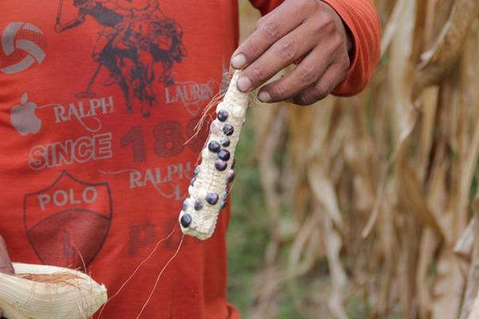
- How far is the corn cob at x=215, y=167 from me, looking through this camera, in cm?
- 91.5 cm
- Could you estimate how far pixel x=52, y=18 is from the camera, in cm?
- 96.0 cm
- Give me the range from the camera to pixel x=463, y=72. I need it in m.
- 1.303 m
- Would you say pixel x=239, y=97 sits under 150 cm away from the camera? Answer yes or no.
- Yes
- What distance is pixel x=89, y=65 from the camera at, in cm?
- 97.2 cm
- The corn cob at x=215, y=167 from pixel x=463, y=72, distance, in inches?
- 19.4 in
